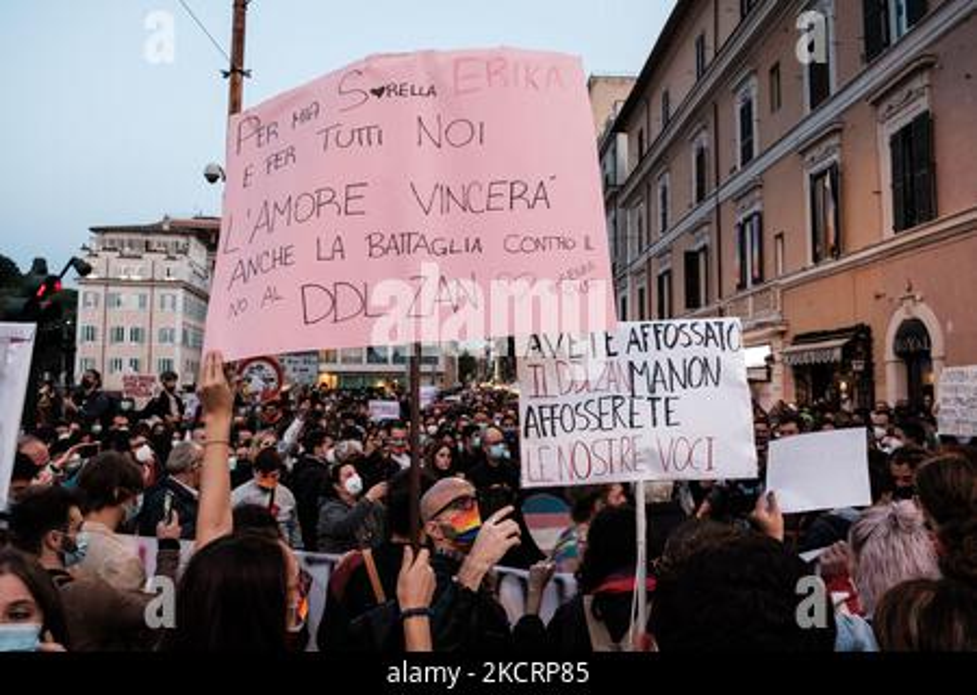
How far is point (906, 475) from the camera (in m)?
5.65
